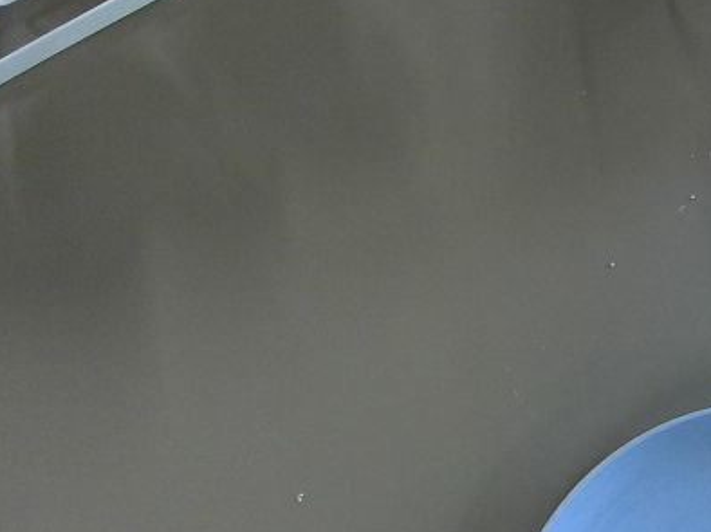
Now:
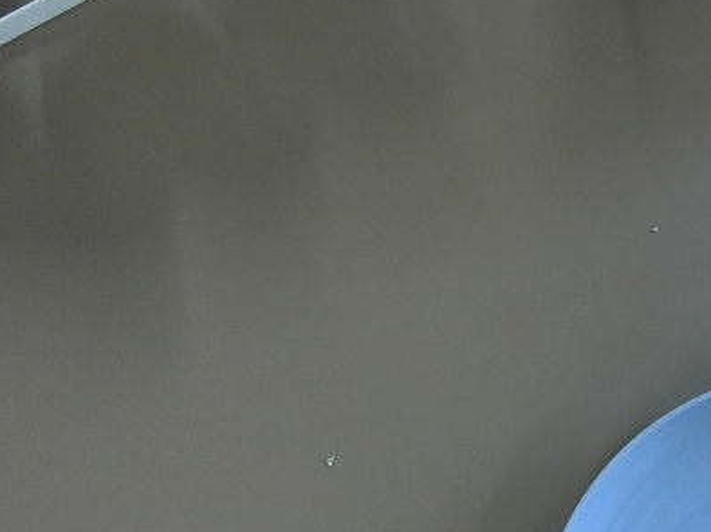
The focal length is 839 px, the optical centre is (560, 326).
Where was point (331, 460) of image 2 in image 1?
[301, 497]
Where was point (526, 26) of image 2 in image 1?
[482, 70]
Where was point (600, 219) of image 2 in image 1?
[558, 256]
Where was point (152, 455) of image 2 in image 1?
[127, 495]
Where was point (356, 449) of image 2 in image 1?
[325, 485]
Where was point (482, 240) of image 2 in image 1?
[444, 279]
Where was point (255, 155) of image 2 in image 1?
[221, 202]
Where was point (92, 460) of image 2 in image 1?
[69, 502]
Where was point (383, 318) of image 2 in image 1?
[349, 357]
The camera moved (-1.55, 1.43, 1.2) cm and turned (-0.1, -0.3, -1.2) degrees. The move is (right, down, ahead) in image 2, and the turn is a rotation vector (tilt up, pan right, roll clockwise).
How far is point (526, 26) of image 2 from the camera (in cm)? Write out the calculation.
In image 1: (482, 70)
Lens distortion: small
Without the rotation = (482, 70) rotated by (0.1, 0.3, 1.2) degrees = (492, 67)
Parallax in y = 67 − 26 = 41 px
Pixels from centre = 67 − 326 = -259 px
Depth = (focal length × move down − pixels from centre × move ahead) / parallax = (839 × 1.43 − (-259) × 1.2) / 41 = (1199.77 − (-310.8)) / 41 = 1510.57 / 41 = 36.8 cm
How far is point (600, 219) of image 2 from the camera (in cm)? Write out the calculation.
In image 1: (558, 256)
Lens distortion: small
Without the rotation = (558, 256) rotated by (0.1, 0.3, 1.2) degrees = (564, 255)
Parallax in x = 564 − 600 = -36 px
Pixels from centre = 564 − 560 = 4 px
Depth = (focal length × move right − pixels from centre × move ahead) / parallax = (839 × (-1.55) − 4 × 1.2) / (-36) = (-1300.45 − 4.8) / (-36) = -1305.25 / (-36) = 36.3 cm
